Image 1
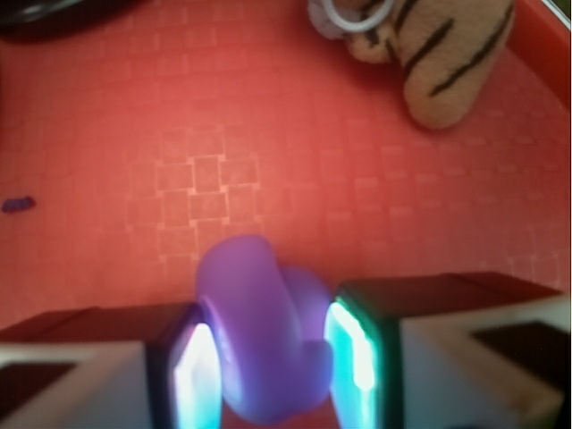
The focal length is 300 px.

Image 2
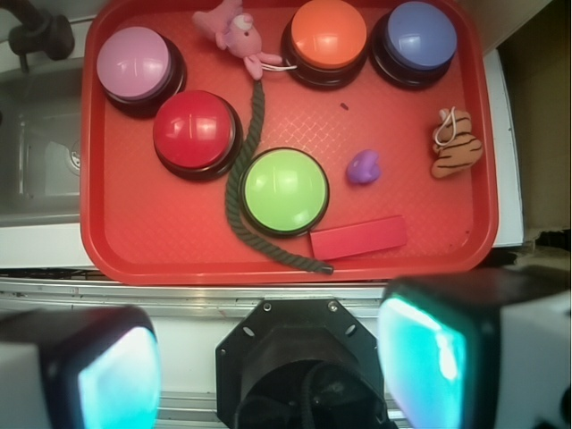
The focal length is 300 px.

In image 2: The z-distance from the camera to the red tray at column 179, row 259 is 0.289 metres.
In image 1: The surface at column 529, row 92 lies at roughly 0.082 metres from the camera.
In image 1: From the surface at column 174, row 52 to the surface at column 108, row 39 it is 0.021 metres.
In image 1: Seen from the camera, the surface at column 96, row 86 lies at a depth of 0.080 metres.
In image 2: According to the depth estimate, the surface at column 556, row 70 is 0.255 metres from the camera.
